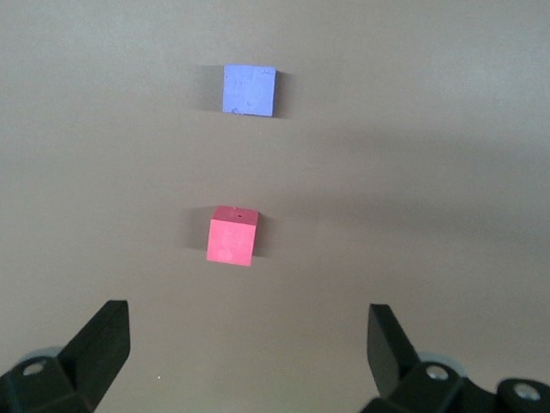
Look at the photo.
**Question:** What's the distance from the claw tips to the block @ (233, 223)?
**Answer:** 37.5cm

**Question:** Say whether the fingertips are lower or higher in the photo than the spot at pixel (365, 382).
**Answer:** higher

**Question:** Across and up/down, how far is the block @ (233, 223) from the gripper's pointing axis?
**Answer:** 4.5cm to the left and 3.7cm down

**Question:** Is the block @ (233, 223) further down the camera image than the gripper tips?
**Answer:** no

